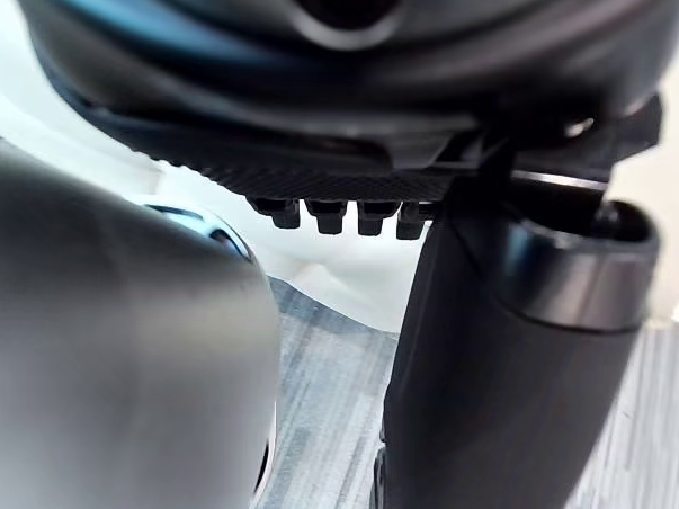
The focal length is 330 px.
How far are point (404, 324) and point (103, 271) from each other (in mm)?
80

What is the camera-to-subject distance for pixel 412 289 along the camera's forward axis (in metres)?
0.066

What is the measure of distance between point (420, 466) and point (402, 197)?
0.174 feet

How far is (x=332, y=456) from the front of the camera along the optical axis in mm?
634

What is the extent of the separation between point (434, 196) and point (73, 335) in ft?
0.291

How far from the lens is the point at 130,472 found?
0.285 ft

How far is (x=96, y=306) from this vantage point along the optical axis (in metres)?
0.088

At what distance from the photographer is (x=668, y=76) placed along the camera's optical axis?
229 millimetres

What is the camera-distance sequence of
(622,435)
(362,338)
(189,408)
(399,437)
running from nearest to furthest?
(399,437) < (189,408) < (362,338) < (622,435)

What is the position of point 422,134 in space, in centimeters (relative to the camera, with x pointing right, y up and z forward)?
(1.2, 1.7, 4.9)

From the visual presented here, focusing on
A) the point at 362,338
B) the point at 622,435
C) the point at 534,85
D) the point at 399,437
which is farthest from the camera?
the point at 622,435

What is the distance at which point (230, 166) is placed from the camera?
6.1cm

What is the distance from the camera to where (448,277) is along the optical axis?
2.06 inches

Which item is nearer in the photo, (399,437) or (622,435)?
(399,437)

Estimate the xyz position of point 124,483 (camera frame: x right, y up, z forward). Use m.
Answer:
(-0.055, -0.059, 0.086)

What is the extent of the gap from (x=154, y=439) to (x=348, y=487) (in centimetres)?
68.0

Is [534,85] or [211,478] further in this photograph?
[211,478]

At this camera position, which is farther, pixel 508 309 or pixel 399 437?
pixel 399 437

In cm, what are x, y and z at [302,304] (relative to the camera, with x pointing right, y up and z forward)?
(-7.4, -10.0, 66.5)

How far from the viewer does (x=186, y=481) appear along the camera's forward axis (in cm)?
10.3

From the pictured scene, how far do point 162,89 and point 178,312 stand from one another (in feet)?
0.256

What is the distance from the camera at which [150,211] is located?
121 millimetres

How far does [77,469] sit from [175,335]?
0.039 metres
